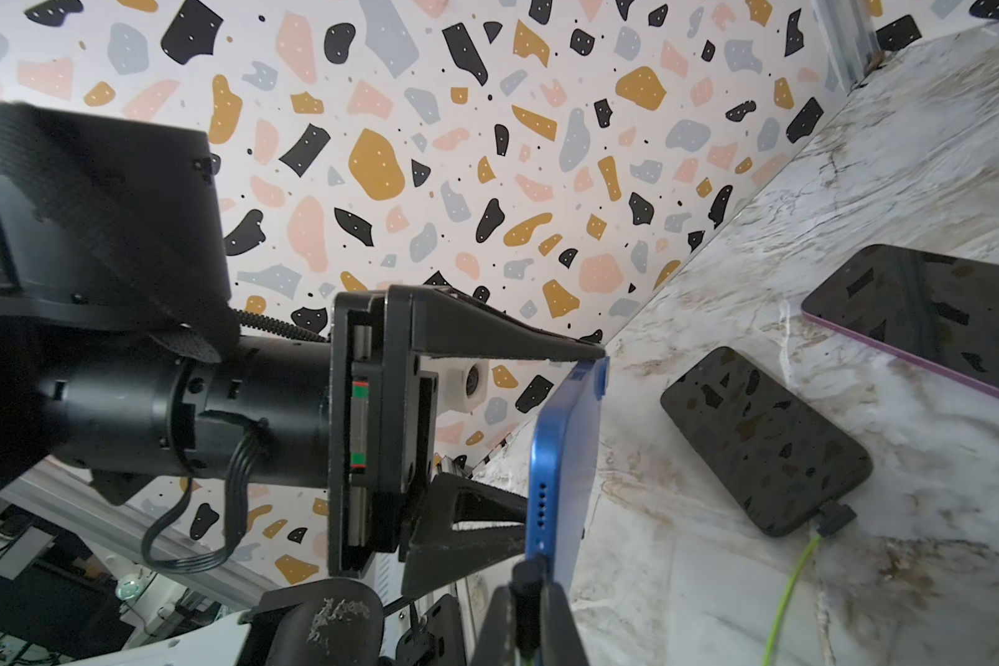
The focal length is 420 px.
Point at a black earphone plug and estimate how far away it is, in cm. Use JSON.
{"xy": [527, 588], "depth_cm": 8.8}
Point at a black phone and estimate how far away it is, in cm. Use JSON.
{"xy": [762, 445], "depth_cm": 27.3}
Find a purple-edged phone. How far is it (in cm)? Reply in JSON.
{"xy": [975, 319], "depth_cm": 23.5}
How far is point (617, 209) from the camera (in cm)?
53.9
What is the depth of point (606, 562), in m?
0.30
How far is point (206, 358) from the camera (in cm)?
15.2
